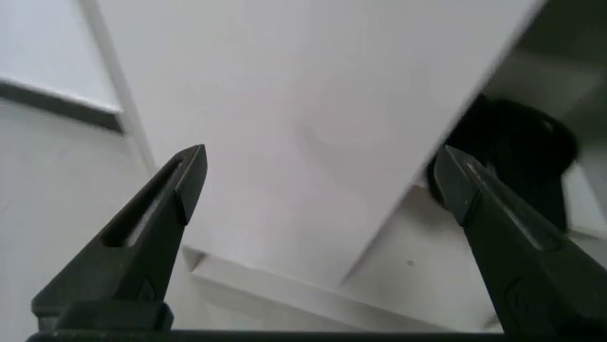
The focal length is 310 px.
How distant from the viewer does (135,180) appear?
633 millimetres

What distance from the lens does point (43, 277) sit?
0.573 m

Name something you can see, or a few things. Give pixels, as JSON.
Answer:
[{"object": "black slippers", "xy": [517, 153]}]
